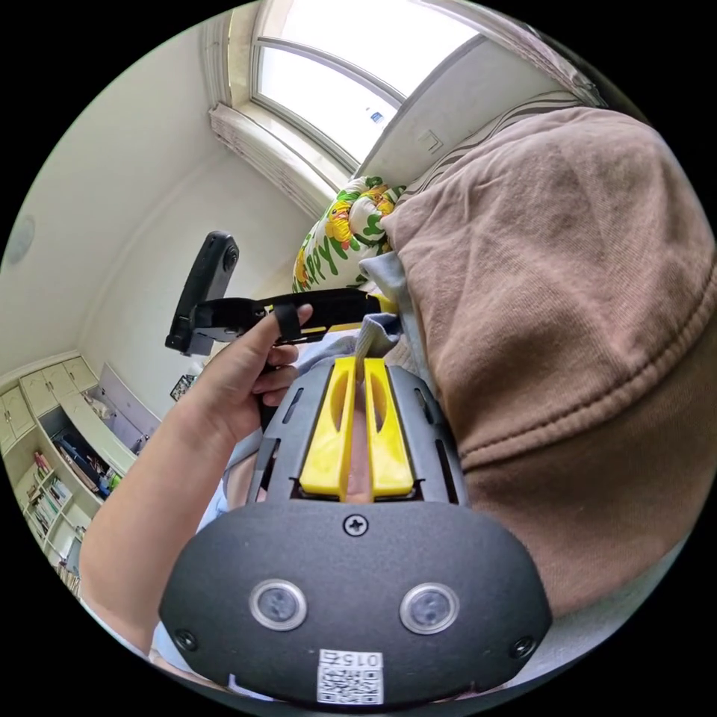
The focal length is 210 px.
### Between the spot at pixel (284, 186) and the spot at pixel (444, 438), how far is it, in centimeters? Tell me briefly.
About 219.6 cm apart.

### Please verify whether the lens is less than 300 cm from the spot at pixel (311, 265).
Yes

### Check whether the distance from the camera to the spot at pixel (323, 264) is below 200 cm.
Yes

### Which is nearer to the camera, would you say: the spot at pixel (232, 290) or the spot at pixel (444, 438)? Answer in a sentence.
The spot at pixel (444, 438) is in front.

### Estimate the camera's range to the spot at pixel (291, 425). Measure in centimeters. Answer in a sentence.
It's roughly 7.6 cm from the lens.

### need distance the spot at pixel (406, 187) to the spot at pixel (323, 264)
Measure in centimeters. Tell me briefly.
Close to 59.5 cm.

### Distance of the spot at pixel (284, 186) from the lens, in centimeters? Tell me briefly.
142.2 cm.

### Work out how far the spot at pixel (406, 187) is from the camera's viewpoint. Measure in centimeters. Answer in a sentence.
That's 81.4 cm.

